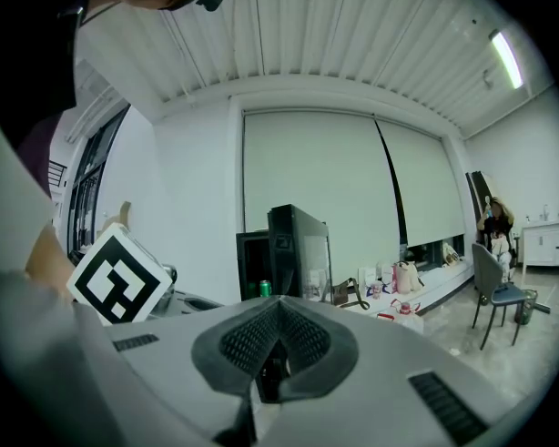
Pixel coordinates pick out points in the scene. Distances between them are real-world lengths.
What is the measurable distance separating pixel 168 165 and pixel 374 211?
7.506 feet

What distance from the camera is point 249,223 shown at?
49.99 inches

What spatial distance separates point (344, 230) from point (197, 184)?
148.7cm

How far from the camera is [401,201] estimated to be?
4.438 feet

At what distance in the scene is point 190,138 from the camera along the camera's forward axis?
3.997 feet

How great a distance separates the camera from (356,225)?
131.2 cm

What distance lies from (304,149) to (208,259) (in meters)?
1.45

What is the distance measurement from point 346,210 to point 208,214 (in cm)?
131.7

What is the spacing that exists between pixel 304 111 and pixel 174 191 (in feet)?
5.85

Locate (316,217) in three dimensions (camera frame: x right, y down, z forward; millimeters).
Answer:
(357, -62, 1306)

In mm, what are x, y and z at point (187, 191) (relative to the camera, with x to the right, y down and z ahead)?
(-863, -301, 1132)

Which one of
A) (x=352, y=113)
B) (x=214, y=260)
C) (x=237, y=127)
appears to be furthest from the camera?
(x=352, y=113)

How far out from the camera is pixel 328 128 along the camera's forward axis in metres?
1.45

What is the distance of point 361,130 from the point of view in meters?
1.46

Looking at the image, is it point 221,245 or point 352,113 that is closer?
point 221,245

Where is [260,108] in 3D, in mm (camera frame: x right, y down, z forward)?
(-233, -1440, 1431)

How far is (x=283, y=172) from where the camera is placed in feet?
4.45

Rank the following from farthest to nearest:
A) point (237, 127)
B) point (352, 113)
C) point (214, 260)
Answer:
point (352, 113)
point (237, 127)
point (214, 260)

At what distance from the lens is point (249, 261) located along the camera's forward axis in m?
0.62

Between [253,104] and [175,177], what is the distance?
1250mm

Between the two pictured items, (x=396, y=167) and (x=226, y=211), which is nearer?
(x=226, y=211)

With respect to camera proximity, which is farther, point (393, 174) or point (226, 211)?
point (393, 174)

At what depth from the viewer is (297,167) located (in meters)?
1.37
